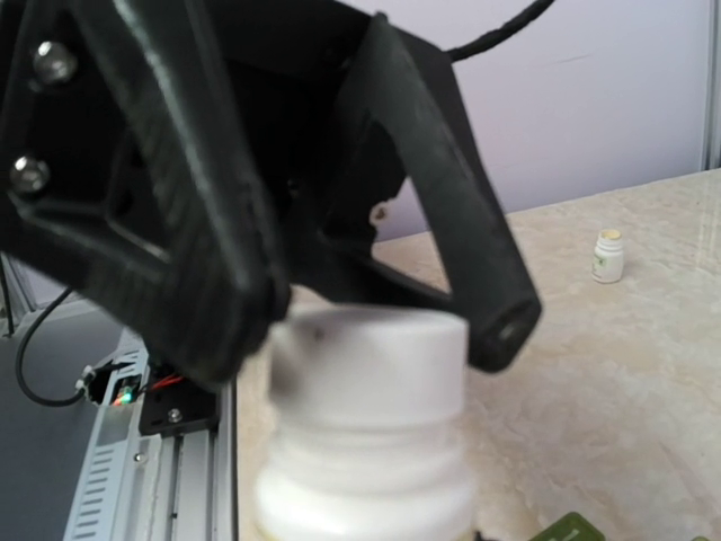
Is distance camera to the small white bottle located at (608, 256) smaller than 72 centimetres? yes
